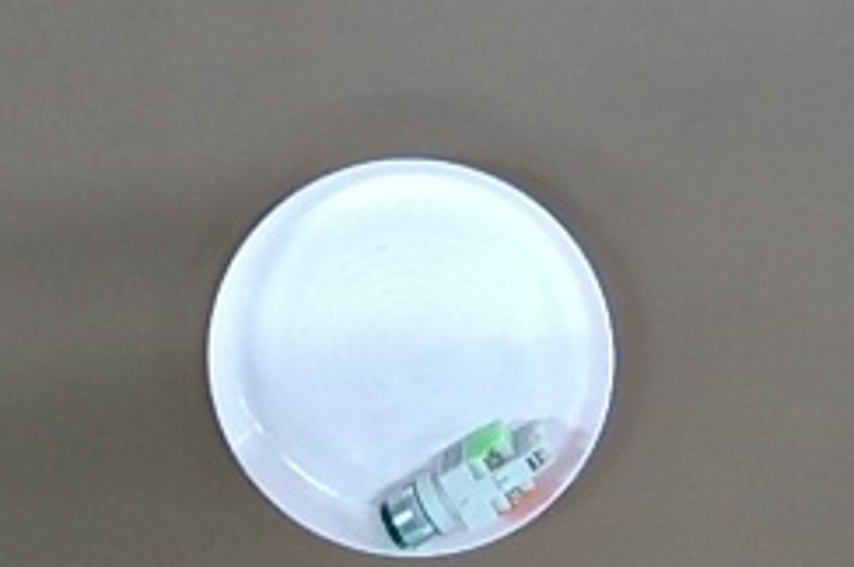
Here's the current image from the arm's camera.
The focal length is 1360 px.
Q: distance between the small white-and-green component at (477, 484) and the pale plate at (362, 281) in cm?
10.5
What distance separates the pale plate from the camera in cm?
62.4
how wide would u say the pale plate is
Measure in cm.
18.5
